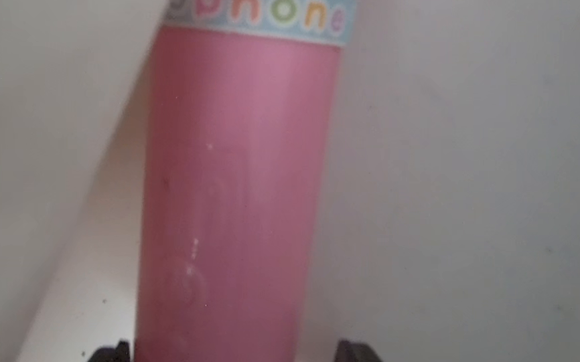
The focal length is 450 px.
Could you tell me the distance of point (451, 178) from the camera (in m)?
0.112

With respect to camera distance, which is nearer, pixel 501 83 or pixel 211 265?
pixel 211 265

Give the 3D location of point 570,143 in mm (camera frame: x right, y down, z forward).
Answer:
(58, -8, 106)

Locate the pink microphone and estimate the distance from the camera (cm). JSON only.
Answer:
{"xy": [240, 139], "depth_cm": 7.1}

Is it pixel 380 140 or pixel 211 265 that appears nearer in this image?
pixel 211 265

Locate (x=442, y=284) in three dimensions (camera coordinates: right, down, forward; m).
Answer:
(0.035, 0.022, 0.117)

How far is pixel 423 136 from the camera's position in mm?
111

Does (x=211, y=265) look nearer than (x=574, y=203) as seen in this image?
Yes

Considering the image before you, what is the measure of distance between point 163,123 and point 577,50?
0.285 feet

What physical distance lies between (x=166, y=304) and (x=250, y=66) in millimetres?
41

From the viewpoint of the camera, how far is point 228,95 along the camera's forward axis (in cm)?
6.9

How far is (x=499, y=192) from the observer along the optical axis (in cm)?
11.1

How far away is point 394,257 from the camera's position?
0.387 ft

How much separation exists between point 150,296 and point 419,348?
7.0 cm

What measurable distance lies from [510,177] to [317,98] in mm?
56

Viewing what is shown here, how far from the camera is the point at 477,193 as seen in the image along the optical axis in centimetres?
11.2

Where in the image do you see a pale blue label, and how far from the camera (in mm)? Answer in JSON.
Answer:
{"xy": [257, 11], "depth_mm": 67}

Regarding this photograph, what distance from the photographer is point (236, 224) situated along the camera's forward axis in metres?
0.075

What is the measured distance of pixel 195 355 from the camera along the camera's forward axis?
0.080m
